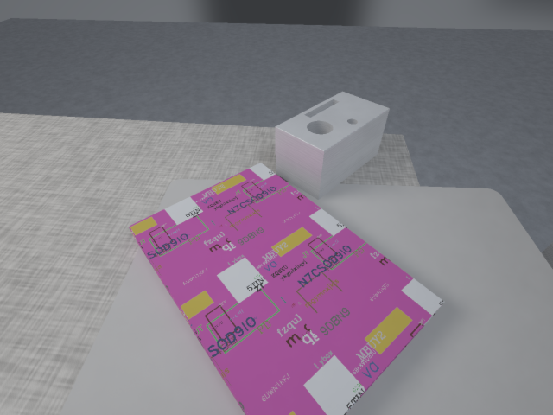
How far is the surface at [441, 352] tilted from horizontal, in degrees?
0
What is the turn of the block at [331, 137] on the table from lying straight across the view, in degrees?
45
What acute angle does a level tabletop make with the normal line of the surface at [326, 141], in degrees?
90
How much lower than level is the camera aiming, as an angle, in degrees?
45
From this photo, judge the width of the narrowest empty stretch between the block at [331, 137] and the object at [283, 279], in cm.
1.5
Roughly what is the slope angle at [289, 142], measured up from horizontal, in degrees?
90
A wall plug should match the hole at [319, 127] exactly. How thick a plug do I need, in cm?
2.9
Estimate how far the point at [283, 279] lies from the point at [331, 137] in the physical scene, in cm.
15.9
